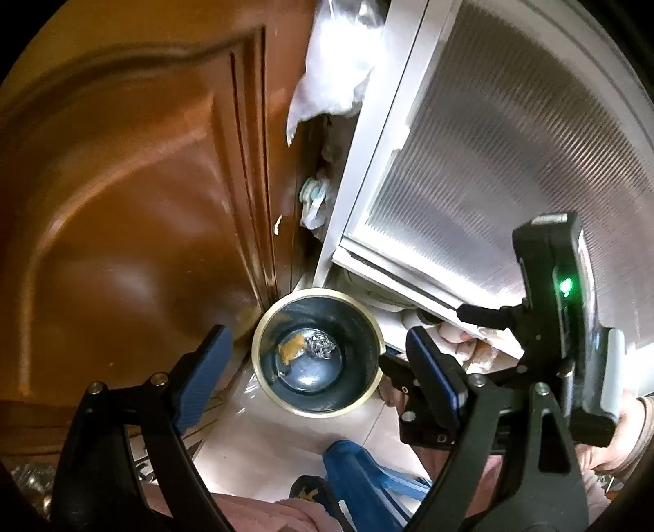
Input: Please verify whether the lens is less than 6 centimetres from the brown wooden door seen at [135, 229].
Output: No.
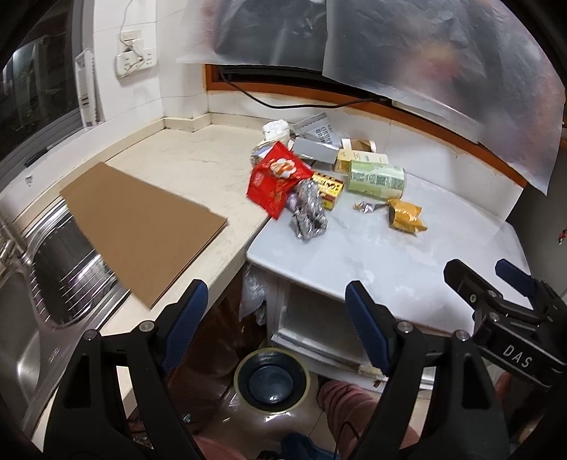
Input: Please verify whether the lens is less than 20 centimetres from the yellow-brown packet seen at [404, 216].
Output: No.
